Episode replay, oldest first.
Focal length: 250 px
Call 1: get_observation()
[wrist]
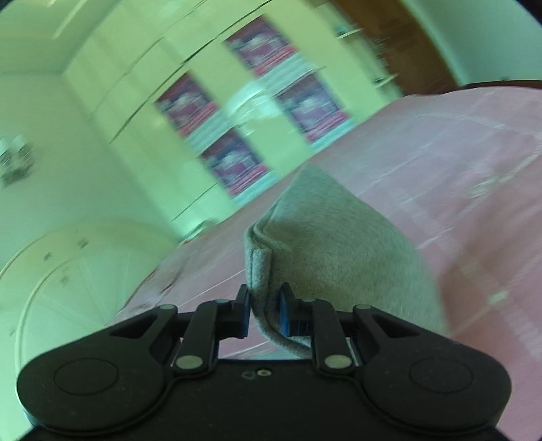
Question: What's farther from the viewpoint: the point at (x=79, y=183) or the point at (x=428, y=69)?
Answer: the point at (x=428, y=69)

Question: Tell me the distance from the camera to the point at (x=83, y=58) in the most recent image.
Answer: 151 cm

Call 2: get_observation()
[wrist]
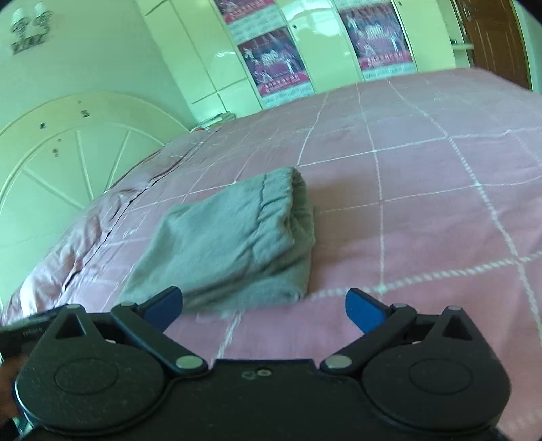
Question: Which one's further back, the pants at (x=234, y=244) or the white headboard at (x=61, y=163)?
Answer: the white headboard

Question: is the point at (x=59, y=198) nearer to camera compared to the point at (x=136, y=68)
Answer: yep

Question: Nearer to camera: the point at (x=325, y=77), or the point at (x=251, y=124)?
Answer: the point at (x=251, y=124)

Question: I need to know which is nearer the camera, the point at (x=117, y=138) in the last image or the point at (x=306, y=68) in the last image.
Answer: the point at (x=117, y=138) in the last image

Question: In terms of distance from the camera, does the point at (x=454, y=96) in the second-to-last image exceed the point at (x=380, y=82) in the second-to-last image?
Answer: nope

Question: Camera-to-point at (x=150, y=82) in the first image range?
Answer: 168 cm

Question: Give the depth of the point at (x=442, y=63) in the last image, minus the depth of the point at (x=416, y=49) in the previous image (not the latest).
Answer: -57 cm

